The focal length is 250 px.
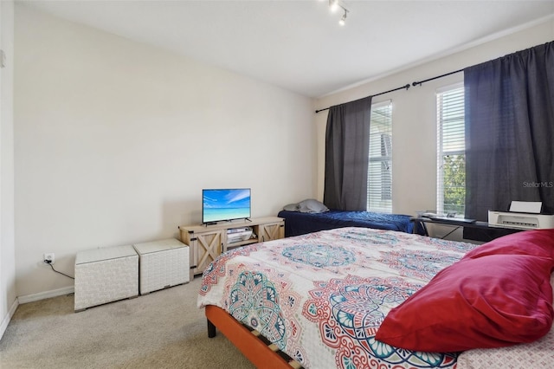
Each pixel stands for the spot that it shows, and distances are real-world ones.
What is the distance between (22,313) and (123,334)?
106cm

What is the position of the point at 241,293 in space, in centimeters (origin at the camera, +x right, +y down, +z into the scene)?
(-20, 61, 139)

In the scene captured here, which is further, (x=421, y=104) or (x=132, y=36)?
(x=421, y=104)

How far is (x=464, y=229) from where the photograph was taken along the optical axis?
2.89 meters

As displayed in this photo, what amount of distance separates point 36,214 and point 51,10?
1968 mm

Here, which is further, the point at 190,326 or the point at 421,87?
the point at 421,87

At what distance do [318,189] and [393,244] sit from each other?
3026 mm

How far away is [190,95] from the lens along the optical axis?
3.30m

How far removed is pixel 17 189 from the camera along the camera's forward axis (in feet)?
7.42

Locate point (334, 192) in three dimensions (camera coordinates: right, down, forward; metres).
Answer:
(1.04, 0.15, 4.46)

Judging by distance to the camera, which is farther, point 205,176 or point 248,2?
point 205,176

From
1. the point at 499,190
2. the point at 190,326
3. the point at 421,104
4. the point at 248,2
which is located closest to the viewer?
the point at 190,326

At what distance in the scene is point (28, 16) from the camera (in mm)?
2332

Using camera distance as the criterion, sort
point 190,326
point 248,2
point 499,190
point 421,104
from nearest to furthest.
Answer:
point 190,326
point 248,2
point 499,190
point 421,104

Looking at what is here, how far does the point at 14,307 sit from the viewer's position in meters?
2.13

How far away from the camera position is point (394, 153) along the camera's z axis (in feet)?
12.3

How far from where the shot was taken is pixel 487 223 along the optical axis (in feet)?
8.41

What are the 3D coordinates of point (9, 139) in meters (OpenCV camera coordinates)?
(-2.22, -0.37, 2.05)

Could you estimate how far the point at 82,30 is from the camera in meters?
2.59

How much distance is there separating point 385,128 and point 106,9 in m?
3.76

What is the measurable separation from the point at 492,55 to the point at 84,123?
180 inches

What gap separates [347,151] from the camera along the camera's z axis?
13.9ft

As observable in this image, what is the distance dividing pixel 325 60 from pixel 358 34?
645mm
